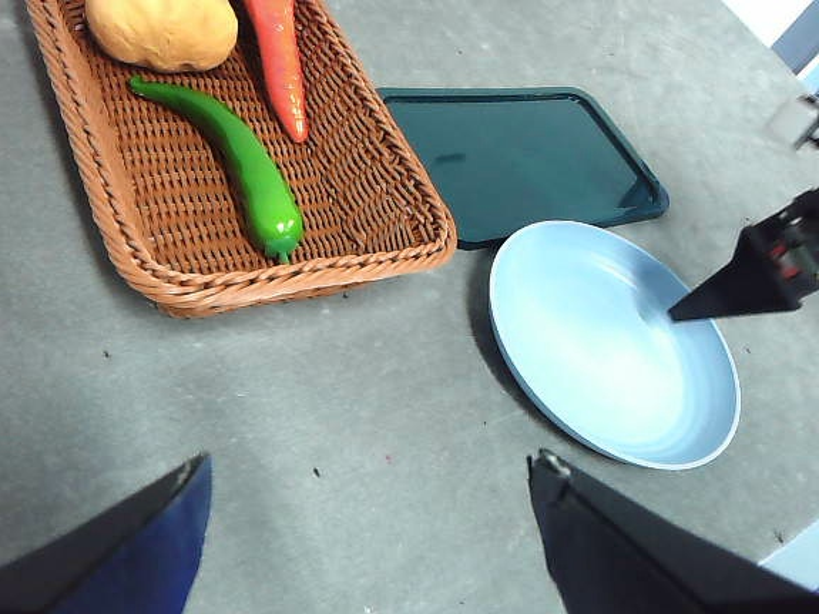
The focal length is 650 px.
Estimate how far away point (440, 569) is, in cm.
33.7
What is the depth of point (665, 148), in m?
0.661
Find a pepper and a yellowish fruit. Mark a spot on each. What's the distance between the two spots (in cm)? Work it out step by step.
Pepper: at (264, 188), depth: about 37.7 cm
Yellowish fruit: at (161, 26), depth: about 40.0 cm
Difference across the image: about 12.5 cm
Depth difference = 40.0 - 37.7 = 2.3 cm
Straight-line distance = sqrt(difference across the image^2 + depth difference^2) = sqrt(12.5^2 + 2.3^2) = 12.7 cm
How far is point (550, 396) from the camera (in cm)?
42.1
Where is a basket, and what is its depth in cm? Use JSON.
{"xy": [108, 214], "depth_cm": 30.5}
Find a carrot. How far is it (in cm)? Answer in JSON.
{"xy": [281, 64], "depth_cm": 43.8}
